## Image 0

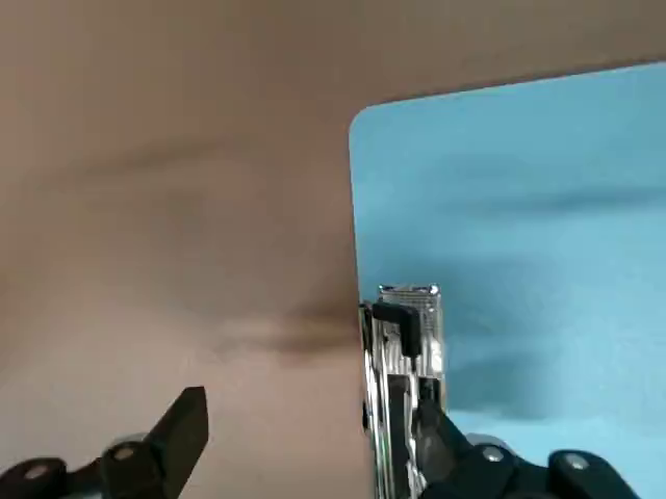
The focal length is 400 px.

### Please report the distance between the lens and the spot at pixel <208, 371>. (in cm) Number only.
18

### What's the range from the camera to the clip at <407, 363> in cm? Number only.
14

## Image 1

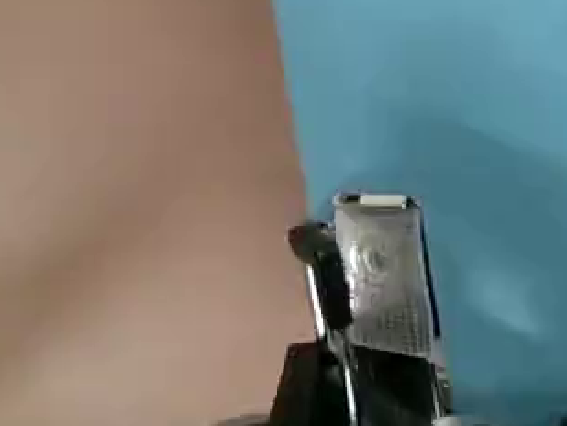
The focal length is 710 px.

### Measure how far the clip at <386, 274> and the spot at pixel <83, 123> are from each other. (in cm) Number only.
20

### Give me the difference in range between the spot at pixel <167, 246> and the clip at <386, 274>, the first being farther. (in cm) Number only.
18

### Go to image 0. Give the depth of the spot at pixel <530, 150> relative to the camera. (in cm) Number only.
13

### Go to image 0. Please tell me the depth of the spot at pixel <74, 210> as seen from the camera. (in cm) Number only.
20

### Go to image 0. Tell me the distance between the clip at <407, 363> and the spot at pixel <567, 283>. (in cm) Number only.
6

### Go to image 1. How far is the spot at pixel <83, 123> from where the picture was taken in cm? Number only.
29

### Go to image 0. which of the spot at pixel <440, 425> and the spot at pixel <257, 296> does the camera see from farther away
spot at pixel <257, 296>

